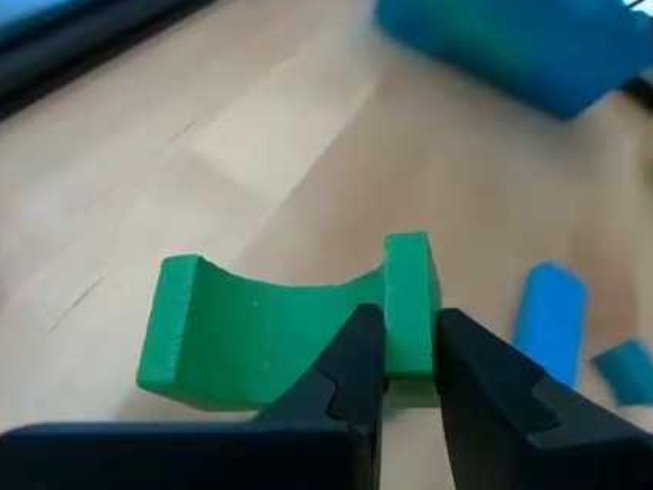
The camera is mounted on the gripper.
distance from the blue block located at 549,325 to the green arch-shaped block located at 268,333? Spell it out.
six inches
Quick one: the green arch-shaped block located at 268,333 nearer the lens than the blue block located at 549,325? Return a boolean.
true
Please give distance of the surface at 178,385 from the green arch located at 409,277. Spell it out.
two inches
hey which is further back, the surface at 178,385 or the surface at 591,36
the surface at 591,36
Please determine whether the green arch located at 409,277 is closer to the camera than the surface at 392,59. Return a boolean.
true
